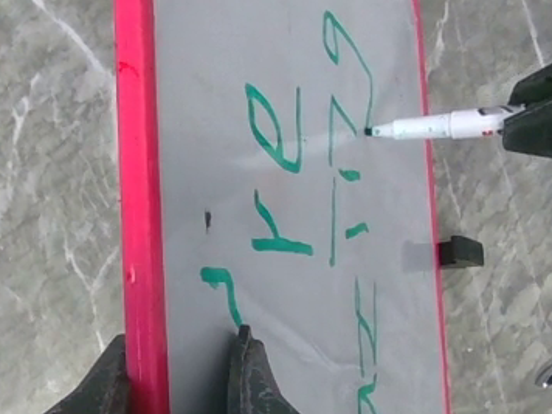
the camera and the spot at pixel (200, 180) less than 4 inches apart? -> No
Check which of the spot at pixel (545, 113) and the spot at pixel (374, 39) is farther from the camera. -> The spot at pixel (374, 39)
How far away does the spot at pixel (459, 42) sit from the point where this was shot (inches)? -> 16.4 inches
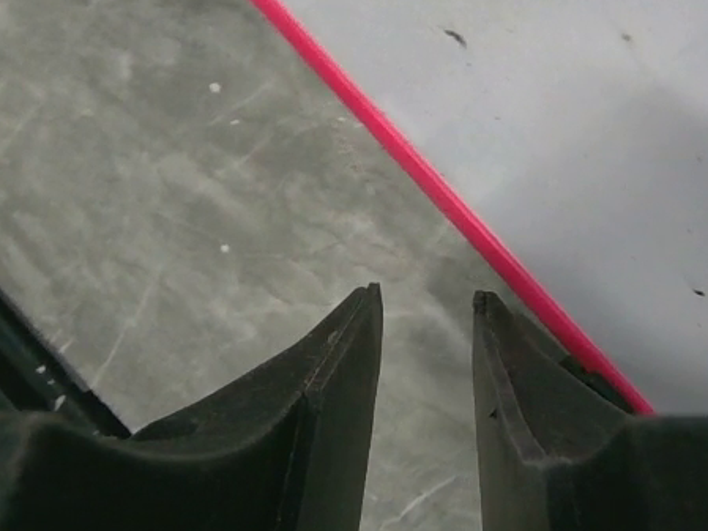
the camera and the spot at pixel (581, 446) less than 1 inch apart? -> No
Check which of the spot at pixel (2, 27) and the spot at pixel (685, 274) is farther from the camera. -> The spot at pixel (2, 27)
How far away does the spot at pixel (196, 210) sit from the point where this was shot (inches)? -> 8.0 inches
